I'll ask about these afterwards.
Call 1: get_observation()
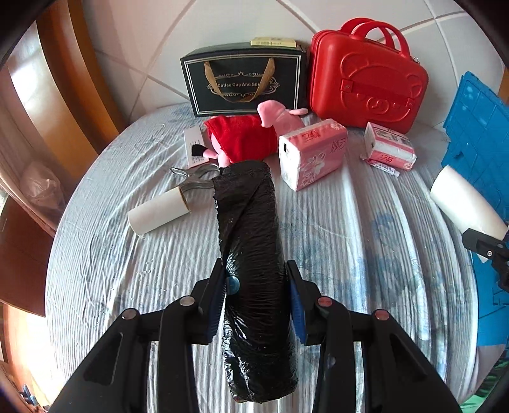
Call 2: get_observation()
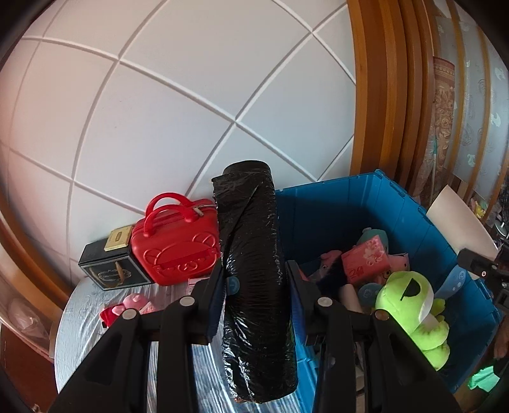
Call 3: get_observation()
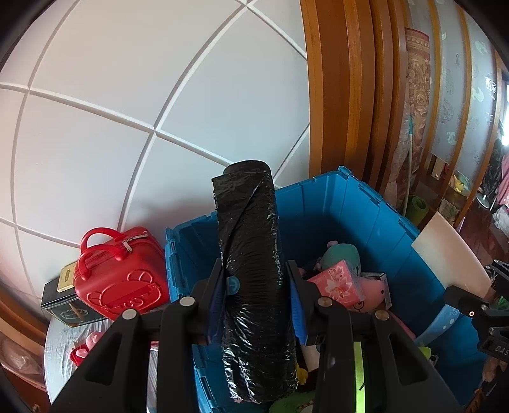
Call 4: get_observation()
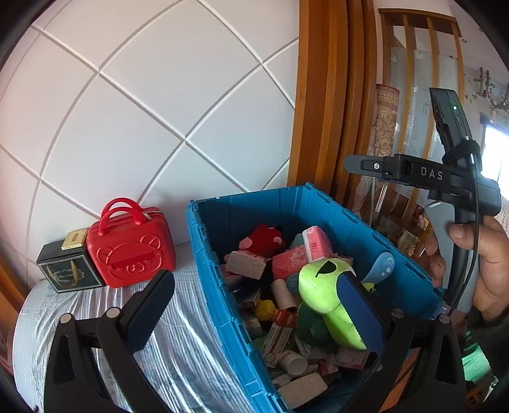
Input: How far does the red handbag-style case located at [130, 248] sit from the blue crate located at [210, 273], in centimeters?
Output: 36.0 cm
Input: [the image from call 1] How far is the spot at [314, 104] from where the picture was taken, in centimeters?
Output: 38.9 cm
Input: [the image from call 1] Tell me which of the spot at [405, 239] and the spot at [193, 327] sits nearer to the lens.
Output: the spot at [193, 327]
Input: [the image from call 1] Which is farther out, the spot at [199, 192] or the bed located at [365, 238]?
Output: the spot at [199, 192]
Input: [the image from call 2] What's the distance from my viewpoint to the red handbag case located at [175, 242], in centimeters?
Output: 50.9 cm
